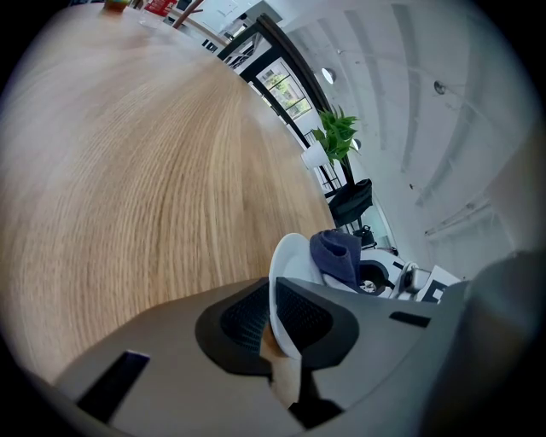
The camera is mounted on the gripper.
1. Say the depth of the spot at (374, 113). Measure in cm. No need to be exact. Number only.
295
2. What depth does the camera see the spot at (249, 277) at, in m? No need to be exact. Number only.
0.10
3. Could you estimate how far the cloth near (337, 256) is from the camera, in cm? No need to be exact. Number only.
15
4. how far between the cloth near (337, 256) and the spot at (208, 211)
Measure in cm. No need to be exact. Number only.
15
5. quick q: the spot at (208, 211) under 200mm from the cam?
Yes
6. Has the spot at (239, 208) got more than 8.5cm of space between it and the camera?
Yes
